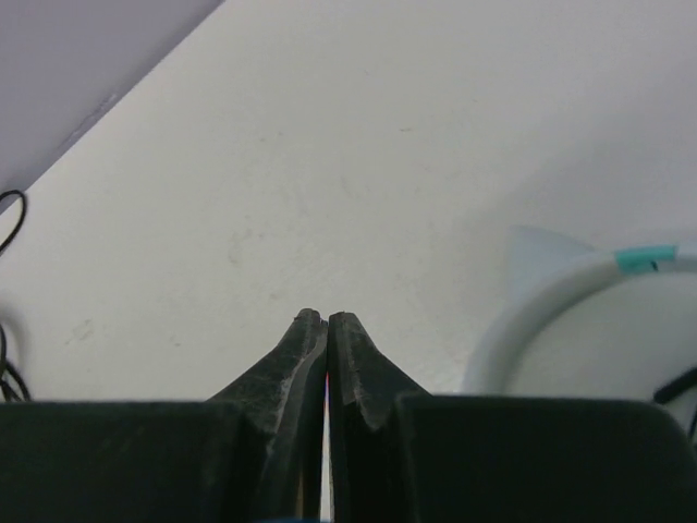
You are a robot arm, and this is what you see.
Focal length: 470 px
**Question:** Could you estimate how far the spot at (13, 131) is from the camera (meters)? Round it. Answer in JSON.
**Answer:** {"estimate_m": 0.46}

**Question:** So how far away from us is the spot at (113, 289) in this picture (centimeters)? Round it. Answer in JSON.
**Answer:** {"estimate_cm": 41}

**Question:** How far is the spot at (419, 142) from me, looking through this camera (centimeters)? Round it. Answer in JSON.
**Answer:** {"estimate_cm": 31}

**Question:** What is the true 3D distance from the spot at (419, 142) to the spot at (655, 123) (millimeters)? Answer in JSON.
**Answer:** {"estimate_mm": 130}

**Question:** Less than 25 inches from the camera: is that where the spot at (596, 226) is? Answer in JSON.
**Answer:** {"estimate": true}

